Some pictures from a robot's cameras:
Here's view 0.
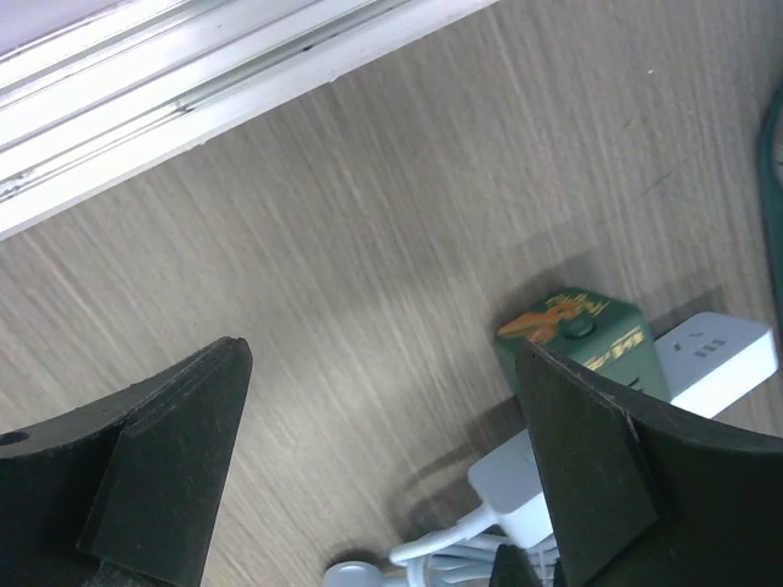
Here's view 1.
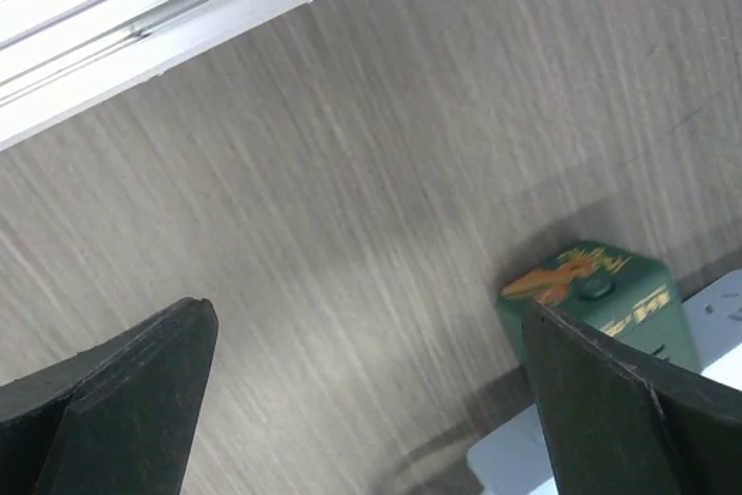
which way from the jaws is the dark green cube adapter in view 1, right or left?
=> Right.
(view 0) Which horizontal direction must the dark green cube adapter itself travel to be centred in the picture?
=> Left.
